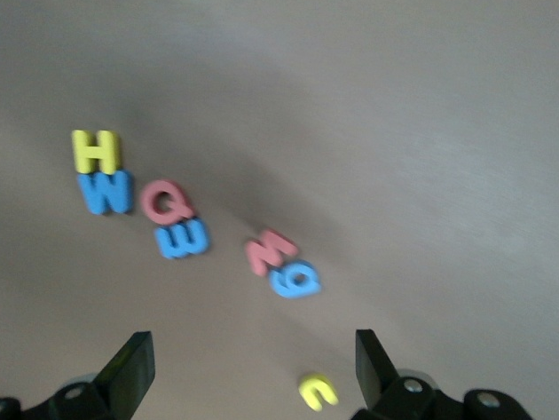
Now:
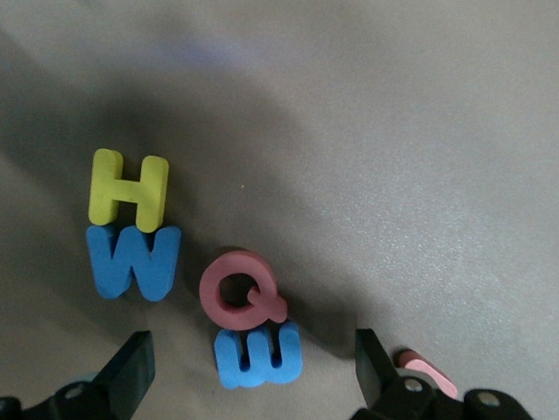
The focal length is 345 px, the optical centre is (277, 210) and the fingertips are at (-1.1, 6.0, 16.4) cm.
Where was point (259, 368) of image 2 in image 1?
[182, 245]
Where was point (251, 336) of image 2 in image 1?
[174, 226]
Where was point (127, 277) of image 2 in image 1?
[103, 201]
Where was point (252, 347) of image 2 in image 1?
[176, 233]
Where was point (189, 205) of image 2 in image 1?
[133, 155]
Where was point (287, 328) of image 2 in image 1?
[196, 221]
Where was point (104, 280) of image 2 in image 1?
[91, 203]
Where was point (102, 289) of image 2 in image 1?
[90, 208]
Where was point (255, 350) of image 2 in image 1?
[178, 234]
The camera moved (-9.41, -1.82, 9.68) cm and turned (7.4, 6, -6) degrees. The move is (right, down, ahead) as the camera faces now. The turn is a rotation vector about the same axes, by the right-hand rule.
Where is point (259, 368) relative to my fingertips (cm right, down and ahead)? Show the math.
Same point in image 1: (182, 245)
Lens distortion: small
With the camera's turn undone = (182, 245) rotated by (-7.4, -6, 6) degrees = (134, 280)
Disparity in x = 134 - 259 = -125 px
Pixels from centre = 134 - 277 = -143 px
Depth = (focal length · move right - pixels from centre · move ahead) / disparity = (345 · (-9.41) - (-143) · 9.68) / (-125) = (-3246.45 - (-1384.24)) / (-125) = -1862.21 / (-125) = 14.9 cm
Right of the camera = (x - centre x) · depth / focal length = (259 - 277) · 14.9 / 345 = -0.8 cm
Down from the camera = (y - centre y) · depth / focal length = (368 - 210) · 14.9 / 345 = 6.8 cm
From the fingertips = (right, down, depth) - fingertips = (-0.8, 6.8, 14.9) - (-1.1, 6.0, 16.4) = (0.3, 0.8, -1.5) cm
If I closed now, would that point be between the fingertips? yes
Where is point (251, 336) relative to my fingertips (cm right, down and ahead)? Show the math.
Same point in image 1: (174, 226)
Lens distortion: small
With the camera's turn undone = (174, 226) rotated by (-7.4, -6, 6) degrees = (128, 259)
Disparity in x = 128 - 251 = -123 px
Pixels from centre = 128 - 277 = -149 px
Depth = (focal length · move right - pixels from centre · move ahead) / disparity = (345 · (-9.41) - (-149) · 9.68) / (-123) = (-3246.45 - (-1442.32)) / (-123) = -1804.13 / (-123) = 14.7 cm
Right of the camera = (x - centre x) · depth / focal length = (251 - 277) · 14.7 / 345 = -1.1 cm
Down from the camera = (y - centre y) · depth / focal length = (336 - 210) · 14.7 / 345 = 5.4 cm
From the fingertips = (right, down, depth) - fingertips = (-1.1, 5.4, 14.7) - (-1.1, 6.0, 16.4) = (0.0, -0.6, -1.7) cm
If I closed now, would that point be between the fingertips? yes
